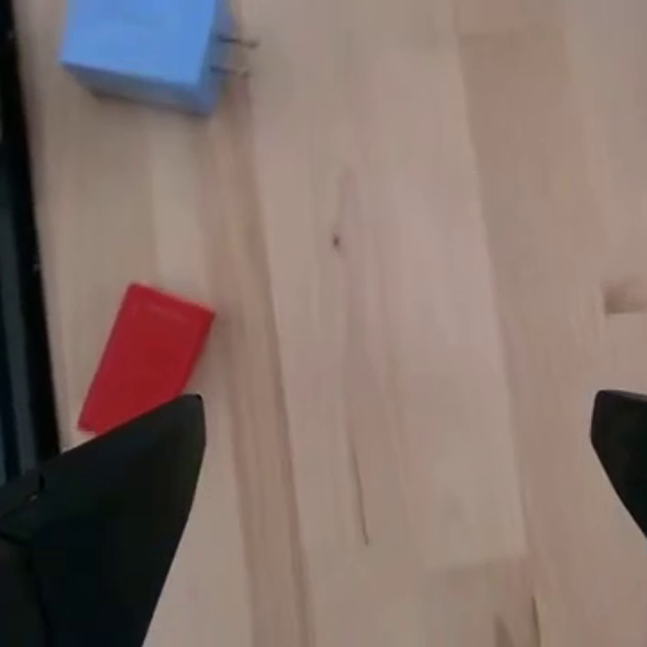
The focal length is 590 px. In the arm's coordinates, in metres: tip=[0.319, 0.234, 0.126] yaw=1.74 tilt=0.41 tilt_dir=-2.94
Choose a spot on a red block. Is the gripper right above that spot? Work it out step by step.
Red block: at (160, 331)
Going straight down, the gripper lands at: (381, 383)
Gap right in the image ~ -0.089 m
Gap up in the image ~ 0.021 m
Image right, in the arm's axes = (cos(yaw), sin(yaw)) = (cos(1.74), sin(1.74)) = (-0.168, 0.986)
Image up, in the arm's axes = (-sin(yaw), cos(yaw)) = (-0.986, -0.168)
Move = gap right * image right + gap up * image up = -0.089 * (-0.168, 0.986) + 0.021 * (-0.986, -0.168) = (-0.006, -0.091) m
New position = tip + move = (0.319, 0.234) + (-0.006, -0.091) = (0.313, 0.143) m
Distance to move = sqrt((-0.006)**2 + (-0.091)**2) = 0.091 m
Lined up (within 0.02 m)? 0.091 >= 0.02, so no
